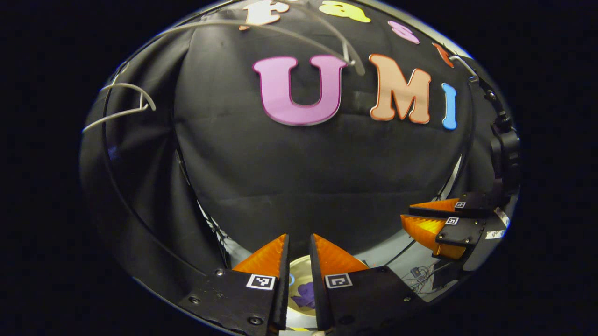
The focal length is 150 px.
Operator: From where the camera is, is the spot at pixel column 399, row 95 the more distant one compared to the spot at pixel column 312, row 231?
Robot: No.
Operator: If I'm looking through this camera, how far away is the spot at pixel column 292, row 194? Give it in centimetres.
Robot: 53.9 cm.
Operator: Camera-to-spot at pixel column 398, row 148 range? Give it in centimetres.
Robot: 47.7 cm.
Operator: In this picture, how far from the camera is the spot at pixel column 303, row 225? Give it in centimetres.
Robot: 61.8 cm.
